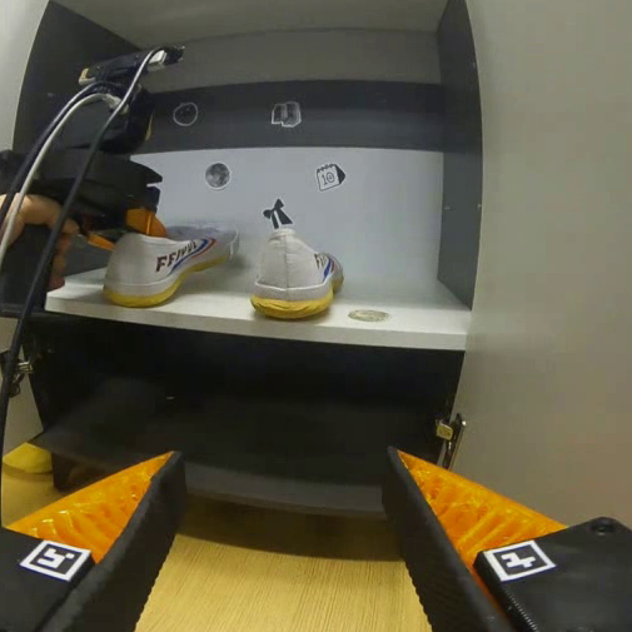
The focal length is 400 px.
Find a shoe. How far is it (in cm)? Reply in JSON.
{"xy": [293, 290], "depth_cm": 32.3}
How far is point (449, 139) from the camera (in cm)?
46.5
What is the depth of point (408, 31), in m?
0.47
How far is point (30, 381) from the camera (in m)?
0.39
